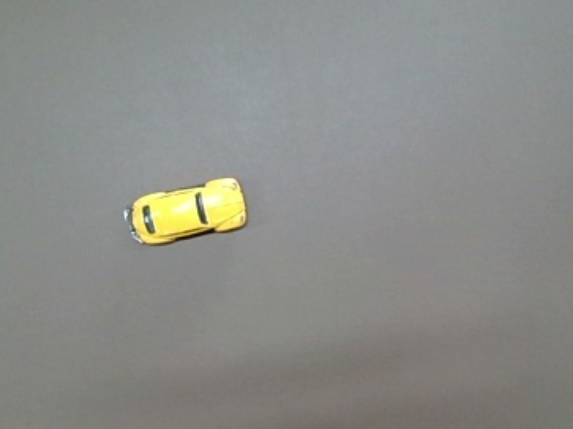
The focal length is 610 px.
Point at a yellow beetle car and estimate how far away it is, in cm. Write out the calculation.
Position in the image: (161, 216)
Edge pixels: (128, 223), (243, 200)
Span in pixels = sqrt((243 - 128)**2 + (223 - 200)**2) = 117 px
Actual span ~ 10.9 cm
Depth = focal length * actual span / span in pixels = 610 * 10.9 / 117 = 56.8 cm
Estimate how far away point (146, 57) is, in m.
0.56
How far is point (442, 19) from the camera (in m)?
0.56
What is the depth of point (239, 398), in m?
0.61
